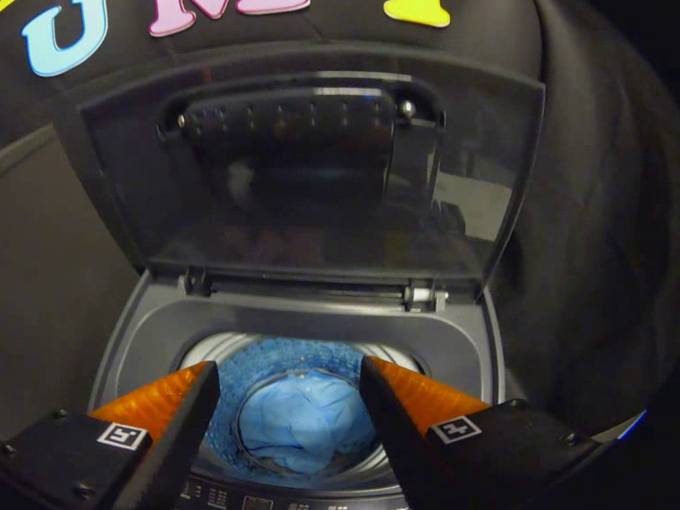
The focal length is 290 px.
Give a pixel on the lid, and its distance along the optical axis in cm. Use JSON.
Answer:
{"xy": [318, 179], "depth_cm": 20.2}

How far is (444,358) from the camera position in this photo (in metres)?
0.269

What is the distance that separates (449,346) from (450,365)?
23 millimetres

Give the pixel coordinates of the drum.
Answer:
(246,367)

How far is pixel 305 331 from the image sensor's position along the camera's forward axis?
300mm

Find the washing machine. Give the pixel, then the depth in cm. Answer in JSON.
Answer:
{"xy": [130, 340], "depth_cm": 22.5}

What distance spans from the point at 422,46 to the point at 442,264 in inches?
22.96

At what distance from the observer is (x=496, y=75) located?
0.459 ft

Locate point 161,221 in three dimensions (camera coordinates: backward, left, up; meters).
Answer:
(-0.235, 0.164, 0.035)

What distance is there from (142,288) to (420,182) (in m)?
0.297

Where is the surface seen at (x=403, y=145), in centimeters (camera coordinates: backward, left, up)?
(-18.1, -4.5, 8.2)

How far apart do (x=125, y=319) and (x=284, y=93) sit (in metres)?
0.280

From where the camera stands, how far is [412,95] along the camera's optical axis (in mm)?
155

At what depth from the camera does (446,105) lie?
15.9 centimetres

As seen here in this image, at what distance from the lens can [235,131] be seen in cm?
16.7

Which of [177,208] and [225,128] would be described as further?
[177,208]

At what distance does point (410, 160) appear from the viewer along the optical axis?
7.47 inches

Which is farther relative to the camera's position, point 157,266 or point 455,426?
point 157,266

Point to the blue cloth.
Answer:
(295, 429)

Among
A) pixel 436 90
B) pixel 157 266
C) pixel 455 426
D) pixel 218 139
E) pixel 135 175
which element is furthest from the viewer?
pixel 157 266

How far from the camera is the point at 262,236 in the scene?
0.247m
